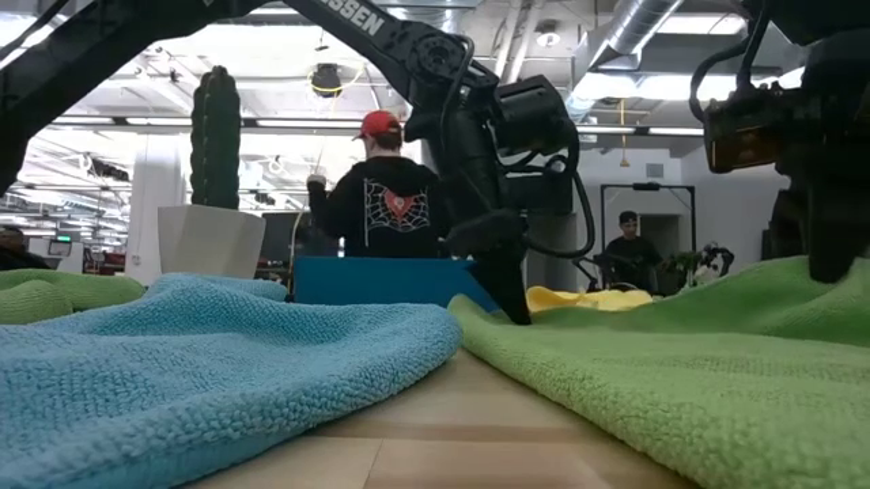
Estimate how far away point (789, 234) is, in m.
0.356
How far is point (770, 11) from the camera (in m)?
0.291
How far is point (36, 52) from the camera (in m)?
0.376
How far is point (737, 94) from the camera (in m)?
0.291
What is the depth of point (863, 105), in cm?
23.2
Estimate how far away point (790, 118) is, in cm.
28.9
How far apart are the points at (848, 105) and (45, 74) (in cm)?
59.4
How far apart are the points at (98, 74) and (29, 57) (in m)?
0.047
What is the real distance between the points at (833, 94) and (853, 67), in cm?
3.7
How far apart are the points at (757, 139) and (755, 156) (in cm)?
2.0
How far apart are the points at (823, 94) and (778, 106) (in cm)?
4.2
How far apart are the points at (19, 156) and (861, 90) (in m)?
0.632
